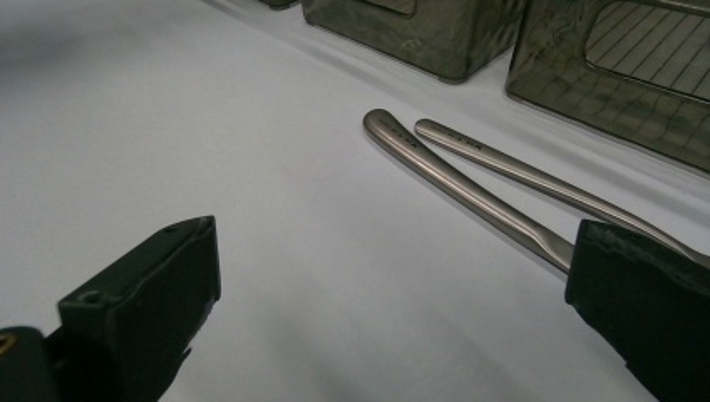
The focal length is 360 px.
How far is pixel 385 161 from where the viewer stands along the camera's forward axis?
0.585 feet

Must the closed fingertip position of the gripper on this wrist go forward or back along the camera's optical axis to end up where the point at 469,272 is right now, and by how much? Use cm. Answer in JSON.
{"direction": "forward", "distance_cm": 2.5}

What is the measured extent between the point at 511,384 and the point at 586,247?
0.055m

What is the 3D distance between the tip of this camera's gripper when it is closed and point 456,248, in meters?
0.046

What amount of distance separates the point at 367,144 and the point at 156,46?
20.2 centimetres

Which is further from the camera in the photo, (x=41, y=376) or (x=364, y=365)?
(x=364, y=365)

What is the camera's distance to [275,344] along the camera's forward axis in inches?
4.96

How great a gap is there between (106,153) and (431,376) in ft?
0.651

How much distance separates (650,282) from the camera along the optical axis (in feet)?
0.227

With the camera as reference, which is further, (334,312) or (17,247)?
(17,247)

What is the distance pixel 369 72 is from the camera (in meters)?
0.229

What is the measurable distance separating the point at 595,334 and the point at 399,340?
65mm

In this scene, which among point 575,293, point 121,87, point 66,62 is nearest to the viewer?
point 575,293

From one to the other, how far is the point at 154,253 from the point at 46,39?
347mm

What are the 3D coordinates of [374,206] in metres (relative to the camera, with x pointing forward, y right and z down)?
(0.161, 0.009, 0.002)

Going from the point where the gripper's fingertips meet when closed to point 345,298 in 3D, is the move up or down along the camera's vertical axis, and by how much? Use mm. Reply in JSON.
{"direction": "down", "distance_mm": 28}

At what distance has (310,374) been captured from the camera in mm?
119

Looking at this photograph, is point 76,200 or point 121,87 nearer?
point 76,200

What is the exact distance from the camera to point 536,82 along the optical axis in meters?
0.189

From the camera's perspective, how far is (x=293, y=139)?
0.635 ft

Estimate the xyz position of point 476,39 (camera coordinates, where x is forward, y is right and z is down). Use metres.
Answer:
(0.200, 0.068, -0.090)

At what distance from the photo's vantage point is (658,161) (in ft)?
0.545

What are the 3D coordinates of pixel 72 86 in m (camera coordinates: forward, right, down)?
(0.246, -0.191, -0.079)

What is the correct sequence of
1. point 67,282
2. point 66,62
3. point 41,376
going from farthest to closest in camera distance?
point 66,62 > point 67,282 > point 41,376

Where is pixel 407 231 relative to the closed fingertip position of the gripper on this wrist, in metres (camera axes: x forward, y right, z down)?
(0.039, 0.014, 0.004)

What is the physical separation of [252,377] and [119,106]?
0.641 feet

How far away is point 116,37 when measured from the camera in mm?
290
